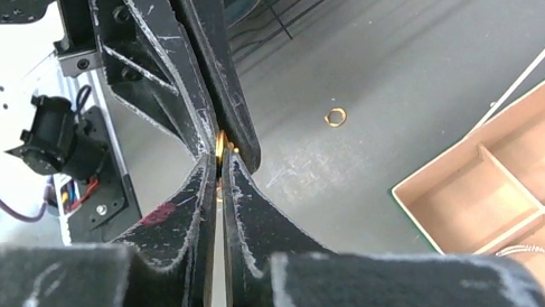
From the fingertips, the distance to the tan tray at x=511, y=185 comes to 32.6 centimetres.
